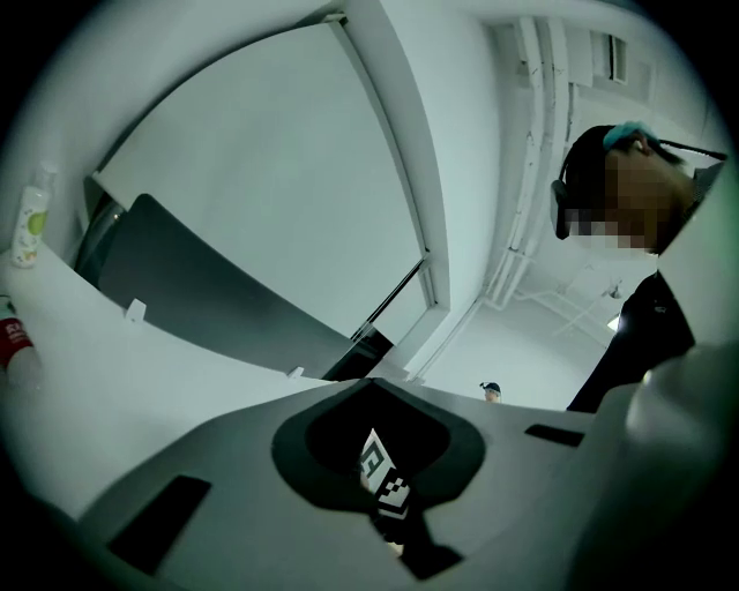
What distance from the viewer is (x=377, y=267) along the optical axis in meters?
0.900

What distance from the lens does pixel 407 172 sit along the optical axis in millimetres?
736

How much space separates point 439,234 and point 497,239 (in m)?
1.577

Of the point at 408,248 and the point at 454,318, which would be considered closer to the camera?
the point at 408,248

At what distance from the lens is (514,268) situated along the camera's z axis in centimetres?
201.4

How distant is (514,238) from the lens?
150.5 cm

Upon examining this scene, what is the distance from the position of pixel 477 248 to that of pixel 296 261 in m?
1.573

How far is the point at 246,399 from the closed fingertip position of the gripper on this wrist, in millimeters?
436

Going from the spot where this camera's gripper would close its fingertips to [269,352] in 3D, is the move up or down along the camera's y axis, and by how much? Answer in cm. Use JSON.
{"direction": "down", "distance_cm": 12.6}

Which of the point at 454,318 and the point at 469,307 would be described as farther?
the point at 469,307

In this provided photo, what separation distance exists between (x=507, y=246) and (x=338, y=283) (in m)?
1.963

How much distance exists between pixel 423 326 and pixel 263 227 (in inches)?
65.15

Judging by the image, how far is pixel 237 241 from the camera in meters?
0.432

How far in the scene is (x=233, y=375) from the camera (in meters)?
0.366

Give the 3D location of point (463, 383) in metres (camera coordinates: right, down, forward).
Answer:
(1.484, 1.410, 2.397)

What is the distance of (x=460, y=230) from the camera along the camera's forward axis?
39.94 inches

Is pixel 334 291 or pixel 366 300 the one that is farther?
pixel 366 300

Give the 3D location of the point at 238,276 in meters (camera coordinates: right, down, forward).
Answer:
(-0.289, -0.040, 0.332)

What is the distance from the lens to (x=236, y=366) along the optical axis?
1.311 feet

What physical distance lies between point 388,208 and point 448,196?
319mm

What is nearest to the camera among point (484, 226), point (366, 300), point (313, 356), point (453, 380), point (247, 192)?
point (247, 192)

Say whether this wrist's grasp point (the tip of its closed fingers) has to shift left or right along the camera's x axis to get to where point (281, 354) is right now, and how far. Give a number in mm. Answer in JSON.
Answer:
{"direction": "left", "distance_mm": 295}

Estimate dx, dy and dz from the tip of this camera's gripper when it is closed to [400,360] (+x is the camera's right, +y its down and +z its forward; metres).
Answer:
(0.300, 0.613, 1.576)

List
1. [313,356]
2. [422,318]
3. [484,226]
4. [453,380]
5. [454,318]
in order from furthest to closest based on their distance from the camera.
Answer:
1. [453,380]
2. [454,318]
3. [422,318]
4. [484,226]
5. [313,356]

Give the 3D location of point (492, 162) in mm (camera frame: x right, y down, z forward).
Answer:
(897, -971, 937)

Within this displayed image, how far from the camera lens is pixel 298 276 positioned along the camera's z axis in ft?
2.064

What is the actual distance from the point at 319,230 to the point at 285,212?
13.6 cm
